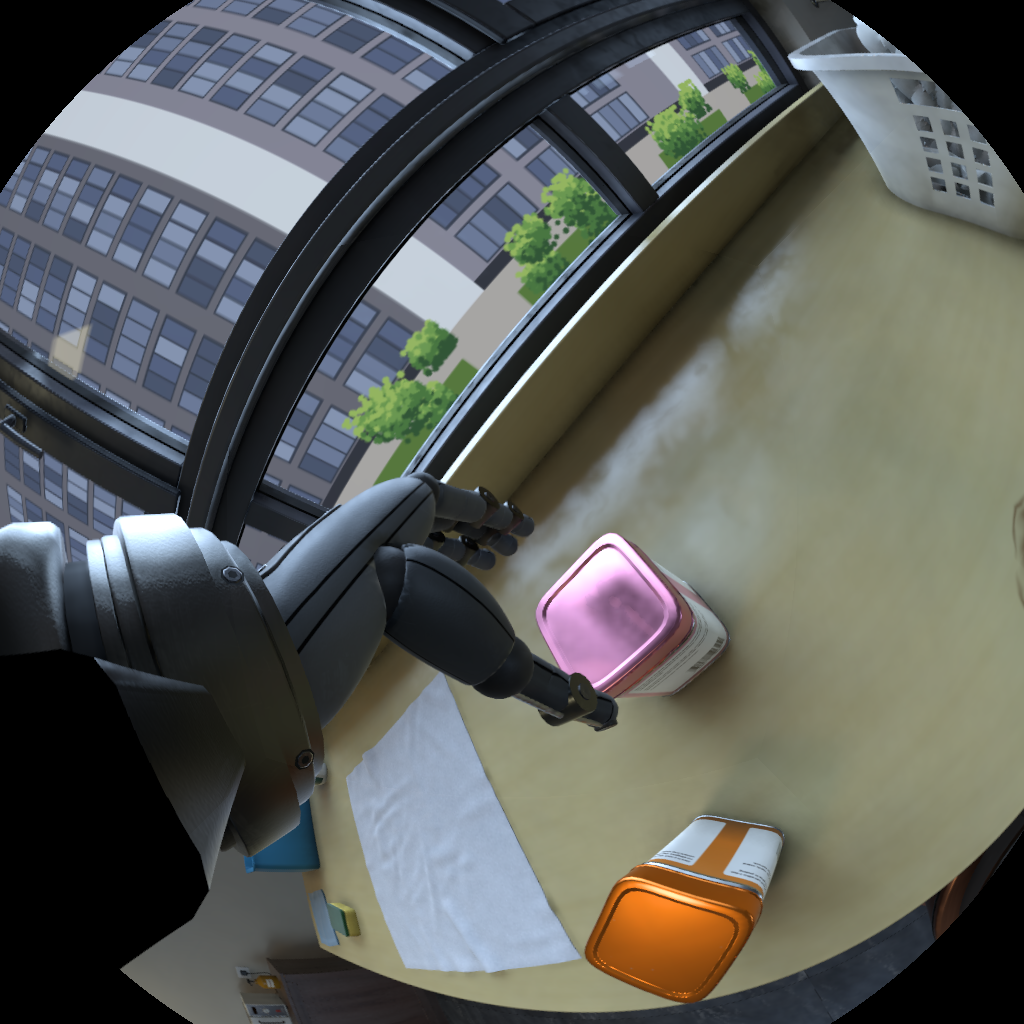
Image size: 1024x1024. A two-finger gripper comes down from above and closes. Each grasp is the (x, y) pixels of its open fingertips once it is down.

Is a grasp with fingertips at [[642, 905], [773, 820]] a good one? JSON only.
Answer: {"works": false, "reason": "finger_hits_object"}

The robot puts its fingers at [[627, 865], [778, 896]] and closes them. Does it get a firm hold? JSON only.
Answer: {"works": true}

